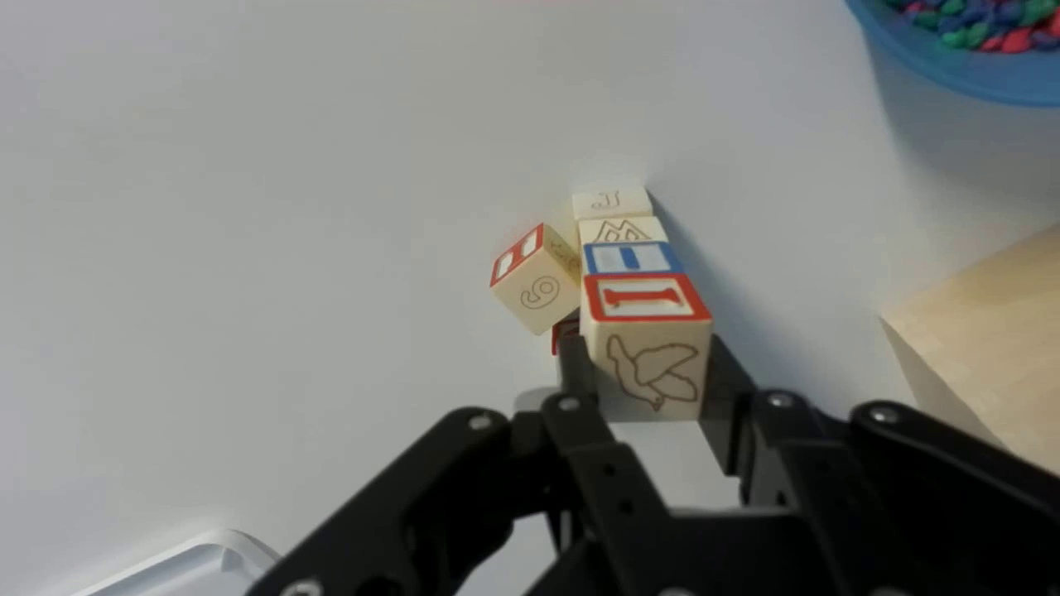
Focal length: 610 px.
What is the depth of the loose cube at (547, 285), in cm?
26.3
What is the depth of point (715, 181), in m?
0.252
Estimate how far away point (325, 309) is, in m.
0.286
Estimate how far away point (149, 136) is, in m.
0.250
